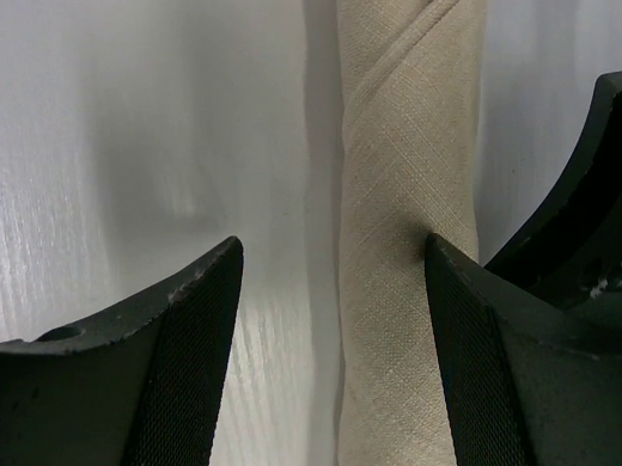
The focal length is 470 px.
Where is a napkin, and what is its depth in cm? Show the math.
Location: (407, 136)
Endpoints: (342, 185), (472, 182)
Size in pixels = sqrt((472 - 342)^2 + (185 - 182)^2) = 130 px
Physical size: about 4.4 cm
Depth = focal length * physical size / size in pixels = 470 * 4.4 / 130 = 15.9 cm
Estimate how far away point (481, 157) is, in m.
0.202
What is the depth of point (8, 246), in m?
0.130
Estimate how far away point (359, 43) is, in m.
0.147
